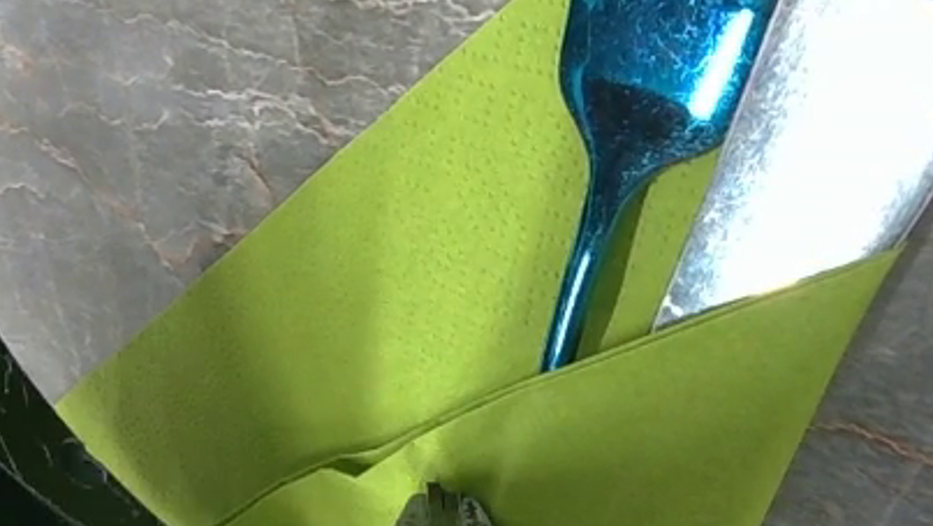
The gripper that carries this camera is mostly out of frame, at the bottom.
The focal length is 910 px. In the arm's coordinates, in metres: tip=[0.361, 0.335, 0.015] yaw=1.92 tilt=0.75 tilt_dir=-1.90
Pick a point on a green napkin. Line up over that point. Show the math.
Green napkin: at (348, 364)
Going straight down, the gripper lands at: (465, 504)
Gap right in the image ≈ -0.025 m
Gap up in the image ≈ 0.020 m
Image right, in the arm's axes = (cos(yaw), sin(yaw)) = (cos(1.92), sin(1.92)) = (-0.342, 0.940)
Image up, in the arm's axes = (-sin(yaw), cos(yaw)) = (-0.940, -0.342)
Move = gap right · image right + gap up · image up = -0.025 · (-0.342, 0.940) + 0.020 · (-0.940, -0.342) = (-0.010, -0.030) m
Target = tip + move = (0.361, 0.335) + (-0.010, -0.030) = (0.351, 0.305) m
Distance to move = √((-0.010)² + (-0.030)²) = 0.032 m
Lined up to begin with (within 0.02 m)? 0.032 ≥ 0.02, so no
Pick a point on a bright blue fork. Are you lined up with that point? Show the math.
Bright blue fork: at (660, 42)
Going straight down, the gripper lands at: (465, 504)
Gap right in the image ≈ 0.031 m
Gap up in the image ≈ 0.074 m
Image right, in the arm's axes = (cos(yaw), sin(yaw)) = (cos(1.92), sin(1.92)) = (-0.342, 0.940)
Image up, in the arm's axes = (-sin(yaw), cos(yaw)) = (-0.940, -0.342)
Move = gap right · image right + gap up · image up = 0.031 · (-0.342, 0.940) + 0.074 · (-0.940, -0.342) = (-0.080, 0.004) m
Target = tip + move = (0.361, 0.335) + (-0.080, 0.004) = (0.281, 0.339) m
Distance to move = √((-0.080)² + 0.004²) = 0.080 m
Lined up (within 0.02 m)? 0.080 ≥ 0.02, so no
